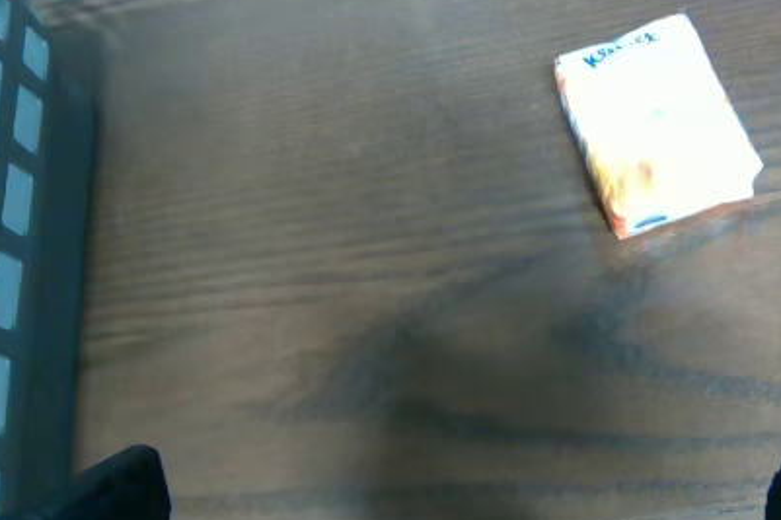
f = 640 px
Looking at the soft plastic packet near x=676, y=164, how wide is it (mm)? 54 millimetres
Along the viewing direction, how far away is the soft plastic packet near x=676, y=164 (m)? 0.224 metres
